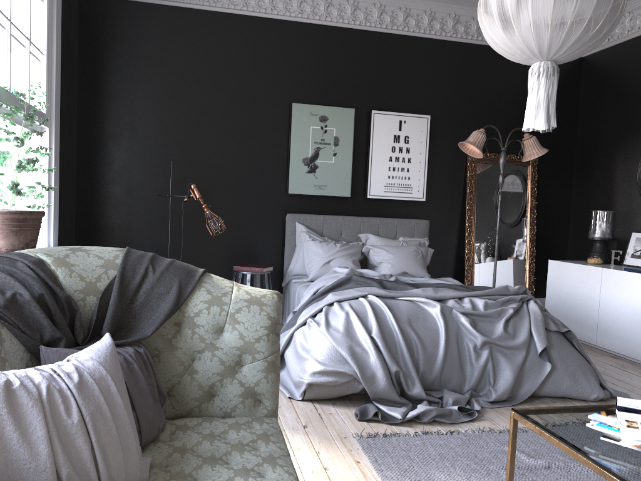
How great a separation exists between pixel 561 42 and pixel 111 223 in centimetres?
490

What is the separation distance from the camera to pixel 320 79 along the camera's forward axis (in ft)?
21.5

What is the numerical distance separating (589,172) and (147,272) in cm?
640

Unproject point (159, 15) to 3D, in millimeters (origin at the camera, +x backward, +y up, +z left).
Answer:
(-6109, 2592, 1767)

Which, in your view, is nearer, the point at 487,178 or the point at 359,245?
the point at 359,245

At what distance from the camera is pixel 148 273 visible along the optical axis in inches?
94.2

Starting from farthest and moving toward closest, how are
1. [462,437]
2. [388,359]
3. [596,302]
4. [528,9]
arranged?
[596,302] > [388,359] > [462,437] > [528,9]

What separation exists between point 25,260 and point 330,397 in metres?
2.40

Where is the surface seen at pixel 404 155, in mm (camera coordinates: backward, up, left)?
(-6806, 1176, -1033)

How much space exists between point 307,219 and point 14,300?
474cm

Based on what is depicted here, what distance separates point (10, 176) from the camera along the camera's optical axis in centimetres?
451

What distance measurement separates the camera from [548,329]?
4.37 meters

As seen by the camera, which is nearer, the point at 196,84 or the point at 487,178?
the point at 196,84

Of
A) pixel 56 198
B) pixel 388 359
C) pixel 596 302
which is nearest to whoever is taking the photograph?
pixel 388 359

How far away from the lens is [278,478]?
6.11 feet

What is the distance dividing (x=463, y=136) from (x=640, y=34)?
222 cm

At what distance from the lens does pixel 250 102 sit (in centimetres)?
640

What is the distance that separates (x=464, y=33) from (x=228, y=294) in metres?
5.64

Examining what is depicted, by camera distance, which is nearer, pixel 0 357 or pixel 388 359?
pixel 0 357

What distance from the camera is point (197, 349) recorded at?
2.41 meters

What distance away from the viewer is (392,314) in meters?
4.09

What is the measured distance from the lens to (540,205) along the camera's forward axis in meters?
7.33

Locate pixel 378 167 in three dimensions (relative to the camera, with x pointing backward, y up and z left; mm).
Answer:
(-6746, 1021, -704)
